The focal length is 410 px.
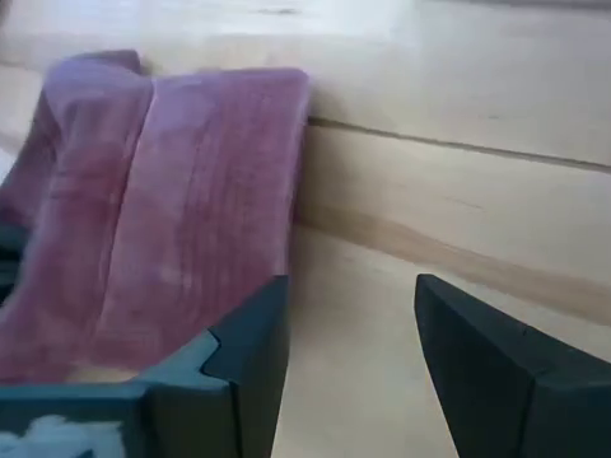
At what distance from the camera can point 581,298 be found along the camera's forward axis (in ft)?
0.385

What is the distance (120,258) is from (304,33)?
0.135 meters

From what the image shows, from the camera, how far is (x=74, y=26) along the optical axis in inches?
13.23

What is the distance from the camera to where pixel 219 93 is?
0.576 ft

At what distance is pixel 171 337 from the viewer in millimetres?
168

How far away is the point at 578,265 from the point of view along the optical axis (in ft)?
0.392

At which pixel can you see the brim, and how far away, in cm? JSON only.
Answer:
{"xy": [171, 191], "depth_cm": 17.7}

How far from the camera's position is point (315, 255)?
170 mm

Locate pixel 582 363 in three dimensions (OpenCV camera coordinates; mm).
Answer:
(42, 20, 60)

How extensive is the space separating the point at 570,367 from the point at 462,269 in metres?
0.080

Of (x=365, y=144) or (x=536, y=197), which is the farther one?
(x=365, y=144)

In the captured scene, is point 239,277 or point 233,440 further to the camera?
point 239,277

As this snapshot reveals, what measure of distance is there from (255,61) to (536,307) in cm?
17.2

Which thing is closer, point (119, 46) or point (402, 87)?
point (402, 87)

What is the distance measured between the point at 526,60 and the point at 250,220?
0.377 feet

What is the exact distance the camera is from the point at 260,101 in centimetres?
16.8

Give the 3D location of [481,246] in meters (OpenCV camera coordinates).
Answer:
(0.059, 0.006, 0.136)

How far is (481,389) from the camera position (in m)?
0.071
